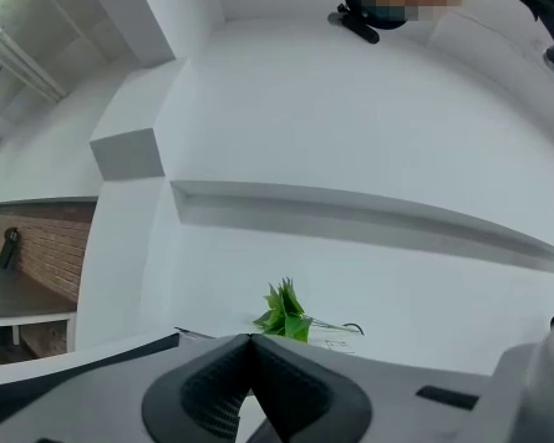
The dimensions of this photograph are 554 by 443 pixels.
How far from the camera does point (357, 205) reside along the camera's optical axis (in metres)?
0.800

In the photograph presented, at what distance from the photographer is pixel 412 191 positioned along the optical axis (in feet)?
2.256

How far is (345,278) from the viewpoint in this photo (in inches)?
29.21

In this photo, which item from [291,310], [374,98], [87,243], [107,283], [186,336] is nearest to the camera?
[186,336]

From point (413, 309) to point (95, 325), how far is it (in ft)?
4.535

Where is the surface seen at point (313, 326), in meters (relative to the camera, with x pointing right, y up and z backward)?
(0.092, -0.248, -0.406)

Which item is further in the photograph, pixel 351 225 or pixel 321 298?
pixel 351 225

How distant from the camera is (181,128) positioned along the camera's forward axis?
761mm

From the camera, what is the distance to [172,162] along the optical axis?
0.720 metres

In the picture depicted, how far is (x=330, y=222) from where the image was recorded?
81.5 cm

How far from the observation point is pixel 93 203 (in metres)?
0.886

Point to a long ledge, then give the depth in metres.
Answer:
(375, 213), 0.830 metres

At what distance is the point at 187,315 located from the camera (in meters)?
0.684

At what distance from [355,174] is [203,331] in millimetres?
710

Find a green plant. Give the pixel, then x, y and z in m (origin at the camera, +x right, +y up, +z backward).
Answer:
(285, 312), at (0.021, -0.188, -0.359)

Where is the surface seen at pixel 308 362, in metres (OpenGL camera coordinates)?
(0.015, -0.061, -0.069)

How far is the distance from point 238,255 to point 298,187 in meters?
0.370

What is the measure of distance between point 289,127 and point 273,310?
718mm

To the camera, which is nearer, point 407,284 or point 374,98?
point 407,284
